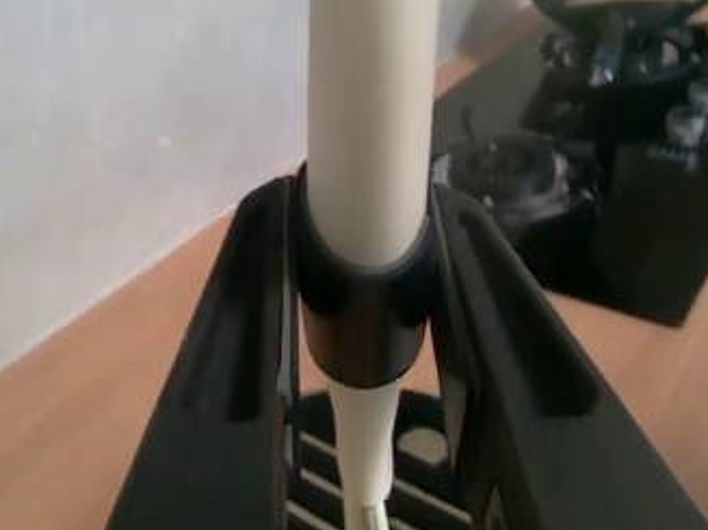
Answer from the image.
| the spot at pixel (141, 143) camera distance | 71 cm |
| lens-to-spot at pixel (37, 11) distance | 58 cm |
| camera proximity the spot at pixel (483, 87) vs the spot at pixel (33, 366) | The spot at pixel (33, 366) |
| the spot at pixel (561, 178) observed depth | 75 cm |
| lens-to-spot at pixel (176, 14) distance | 70 cm |
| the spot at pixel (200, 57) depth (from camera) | 74 cm |
